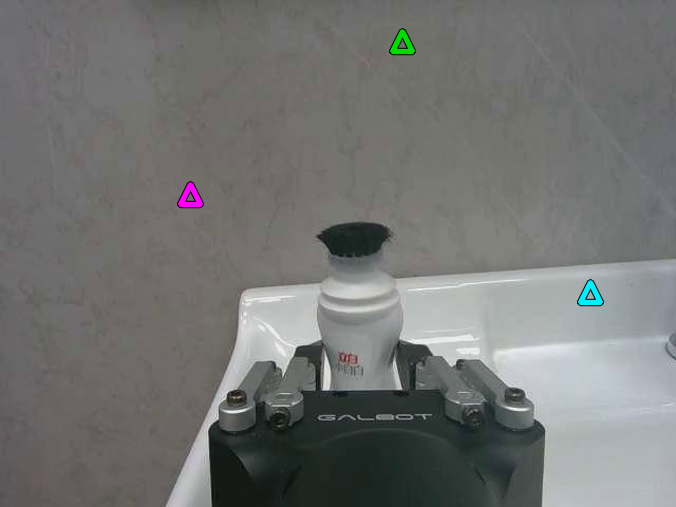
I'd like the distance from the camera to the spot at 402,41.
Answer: It's roughly 33.6 cm from the lens.
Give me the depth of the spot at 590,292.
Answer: Depth: 37.9 cm.
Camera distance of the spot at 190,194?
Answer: 36.5 cm.
